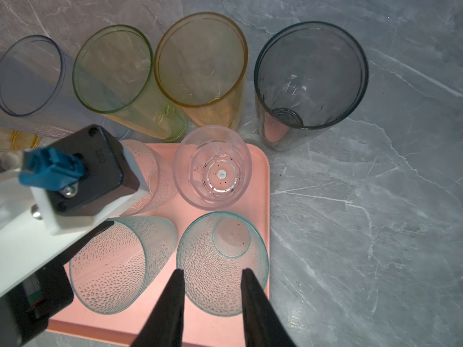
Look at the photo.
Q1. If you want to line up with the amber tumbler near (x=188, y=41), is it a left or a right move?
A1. My answer: left.

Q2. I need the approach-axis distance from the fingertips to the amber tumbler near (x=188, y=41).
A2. Roughly 0.15 metres ahead of the tips.

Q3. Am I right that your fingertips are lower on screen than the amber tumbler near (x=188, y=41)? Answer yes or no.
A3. Yes.

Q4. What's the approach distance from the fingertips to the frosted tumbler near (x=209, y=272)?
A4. 0.05 metres from the fingertips.

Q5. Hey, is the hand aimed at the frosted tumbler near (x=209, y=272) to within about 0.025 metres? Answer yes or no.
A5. no

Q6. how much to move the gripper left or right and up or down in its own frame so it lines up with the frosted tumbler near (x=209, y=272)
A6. Shift 0.01 metres left and 0.06 metres down.

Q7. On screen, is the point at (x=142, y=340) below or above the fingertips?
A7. The point at (x=142, y=340) appears below the fingertips in the frame.

